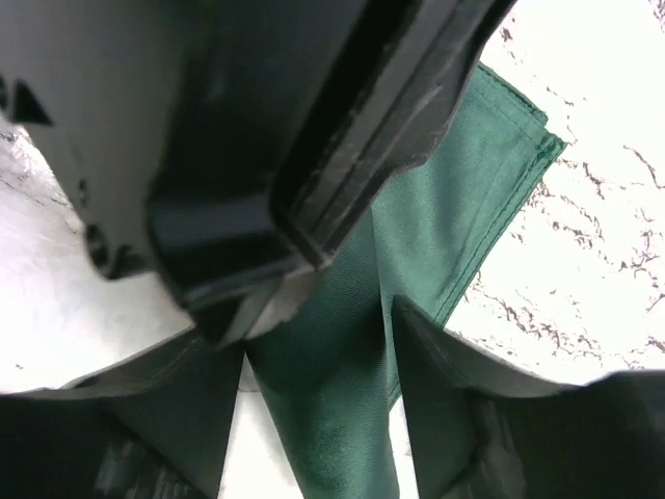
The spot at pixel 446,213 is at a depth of 16.5 centimeters.
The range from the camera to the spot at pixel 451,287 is 17.9 centimeters.
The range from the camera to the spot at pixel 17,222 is 12.5 centimeters.
